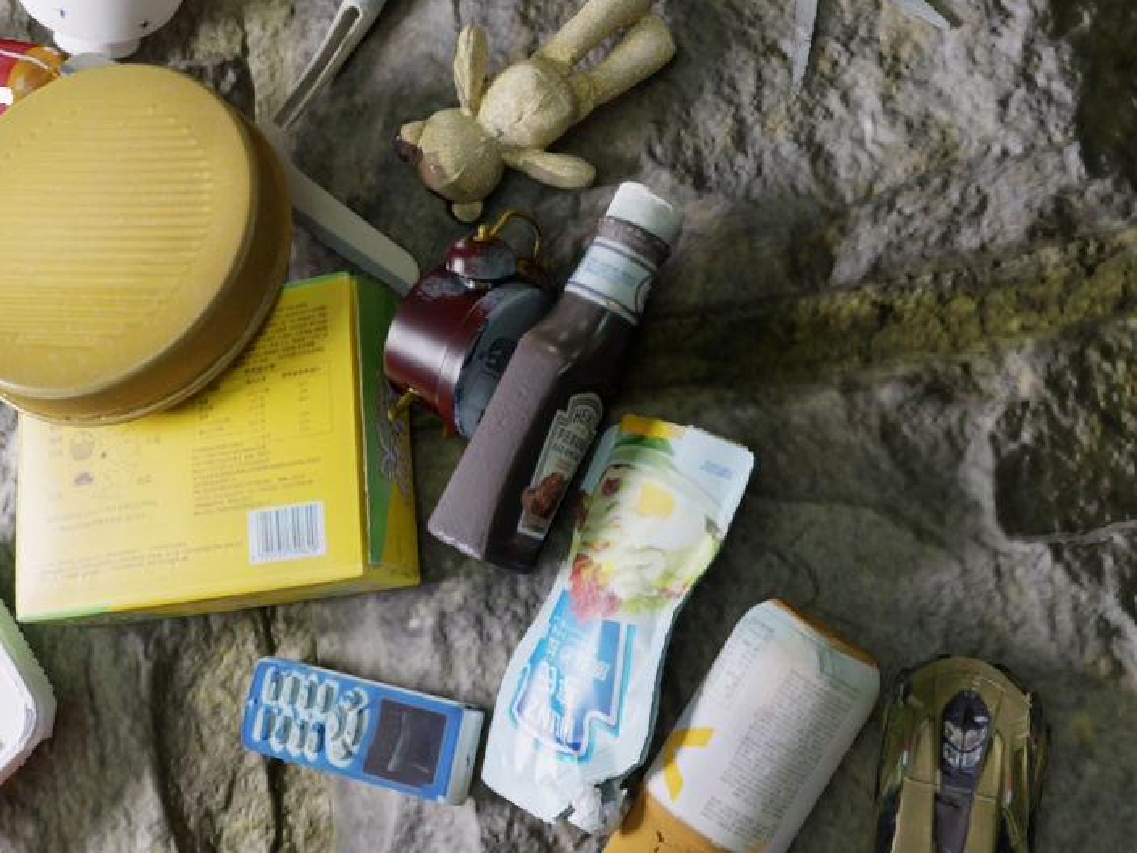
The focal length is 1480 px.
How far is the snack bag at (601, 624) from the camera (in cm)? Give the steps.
Opposite edges: (680, 424), (537, 818)
Actual span across the line of sight ≈ 19.5 cm
Apparent span = √((680 - 537)² + (818 - 424)²) = 419 px
Depth = focal length · actual span / apparent span = 1480 · 19.5 / 419 = 68.9 cm
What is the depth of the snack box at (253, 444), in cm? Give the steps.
Opposite edges: (19, 447), (411, 447)
Actual span across the line of sight ≈ 20.8 cm
Apparent span = 411 - 19 = 392 px
Depth = focal length · actual span / apparent span = 1480 · 20.8 / 392 = 78.5 cm
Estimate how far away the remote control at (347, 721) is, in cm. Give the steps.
Opposite edges: (245, 700), (478, 758)
Actual span across the line of sight ≈ 12.1 cm
Apparent span = √((478 - 245)² + (758 - 700)²) = 240 px
Depth = focal length · actual span / apparent span = 1480 · 12.1 / 240 = 74.6 cm
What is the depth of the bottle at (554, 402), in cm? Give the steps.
Opposite edges: (655, 192), (473, 558)
Actual span across the line of sight ≈ 19.8 cm
Apparent span = √((655 - 473)² + (558 - 192)²) = 409 px
Depth = focal length · actual span / apparent span = 1480 · 19.8 / 409 = 71.6 cm
